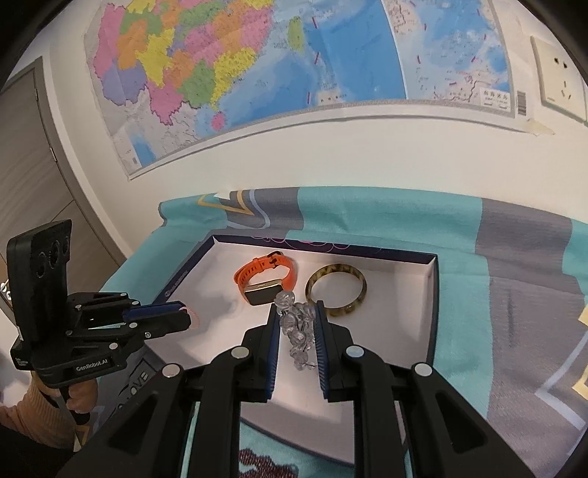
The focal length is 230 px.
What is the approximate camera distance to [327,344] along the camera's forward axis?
86 mm

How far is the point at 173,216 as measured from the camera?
19.90 inches

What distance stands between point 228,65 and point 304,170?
0.650 ft

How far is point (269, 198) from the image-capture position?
34.6 cm

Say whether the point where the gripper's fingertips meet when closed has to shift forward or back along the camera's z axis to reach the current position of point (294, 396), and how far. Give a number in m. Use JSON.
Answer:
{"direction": "forward", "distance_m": 0.027}

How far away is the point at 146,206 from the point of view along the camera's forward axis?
63.1 cm

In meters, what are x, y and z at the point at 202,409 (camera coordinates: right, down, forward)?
(-0.027, 0.044, 0.050)

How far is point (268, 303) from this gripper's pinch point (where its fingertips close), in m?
0.110

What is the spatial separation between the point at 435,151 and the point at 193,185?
1.492 ft

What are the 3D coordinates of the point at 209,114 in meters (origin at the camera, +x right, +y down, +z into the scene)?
(-0.140, -0.228, 0.298)

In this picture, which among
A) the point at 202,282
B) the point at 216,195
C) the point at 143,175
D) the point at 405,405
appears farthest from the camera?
the point at 143,175

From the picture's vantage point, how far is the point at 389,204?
0.260 m

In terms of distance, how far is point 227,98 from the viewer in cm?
26.6

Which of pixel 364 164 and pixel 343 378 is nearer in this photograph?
pixel 343 378

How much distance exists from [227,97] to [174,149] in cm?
19.6

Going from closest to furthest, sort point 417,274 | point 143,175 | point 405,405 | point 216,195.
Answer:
point 405,405 → point 417,274 → point 216,195 → point 143,175

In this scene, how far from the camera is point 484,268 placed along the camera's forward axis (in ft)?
0.562

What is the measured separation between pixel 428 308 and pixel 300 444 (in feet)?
0.510

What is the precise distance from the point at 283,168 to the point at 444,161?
0.738ft

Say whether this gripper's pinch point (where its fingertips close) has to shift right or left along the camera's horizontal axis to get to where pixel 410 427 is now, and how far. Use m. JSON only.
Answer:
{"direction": "right", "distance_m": 0.038}

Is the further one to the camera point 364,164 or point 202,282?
point 202,282

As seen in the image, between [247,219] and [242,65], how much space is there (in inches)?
10.46

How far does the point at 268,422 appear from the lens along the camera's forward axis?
14.3 cm

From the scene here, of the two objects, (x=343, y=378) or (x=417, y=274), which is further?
(x=417, y=274)

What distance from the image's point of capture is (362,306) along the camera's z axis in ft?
0.661

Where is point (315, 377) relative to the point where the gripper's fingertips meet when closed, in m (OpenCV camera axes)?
(0.015, 0.064, 0.035)

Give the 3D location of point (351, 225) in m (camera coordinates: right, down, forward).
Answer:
(0.078, -0.039, 0.301)
